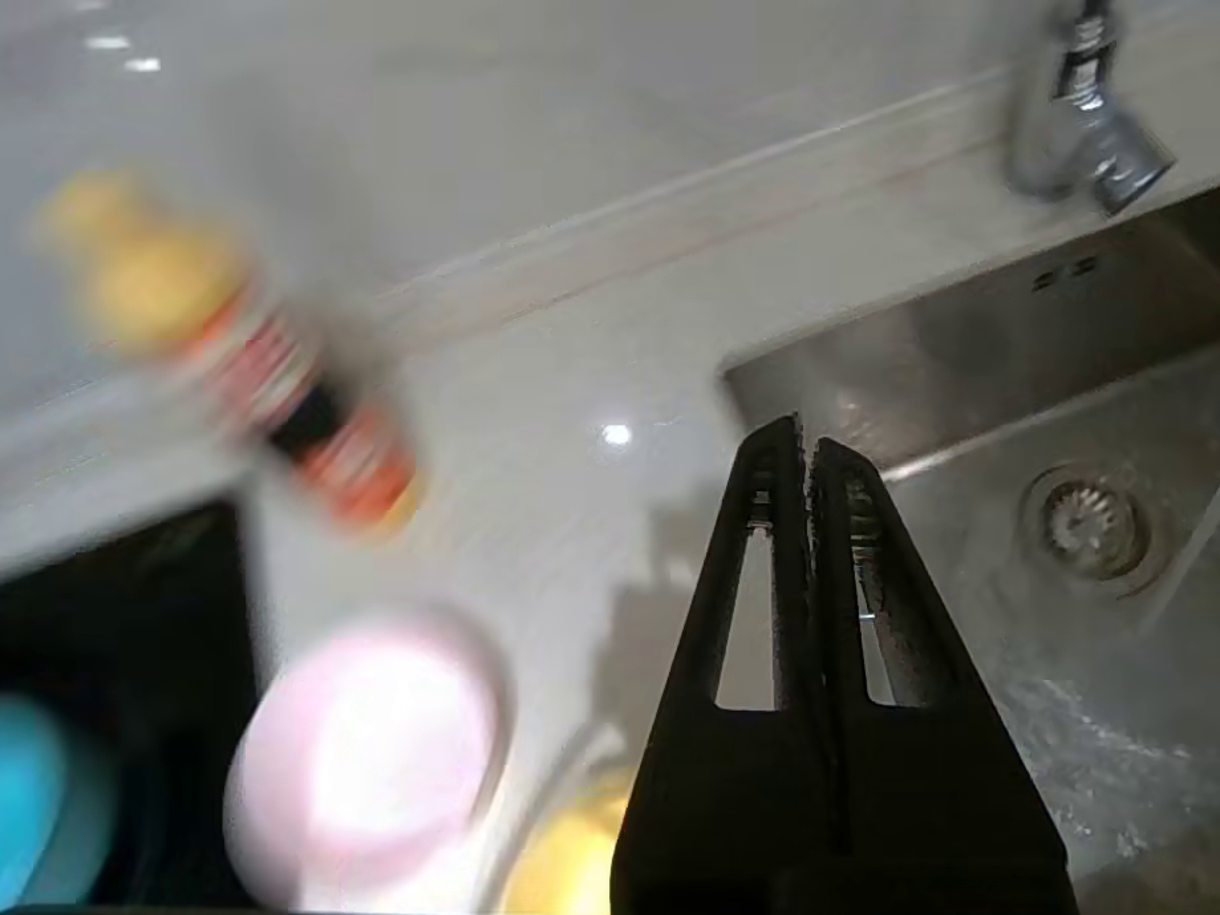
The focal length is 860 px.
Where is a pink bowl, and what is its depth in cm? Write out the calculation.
Position in the image: (368, 745)
Endpoints: (227, 796), (496, 713)
Size in pixels = sqrt((496 - 227)^2 + (796 - 713)^2) = 282 px
True size ≈ 13.9 cm
Distance from the camera = focal length * true size / size in pixels = 860 * 13.9 / 282 = 42.4 cm
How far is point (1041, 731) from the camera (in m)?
0.611
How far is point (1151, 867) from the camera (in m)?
0.562
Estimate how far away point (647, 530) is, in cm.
49.2
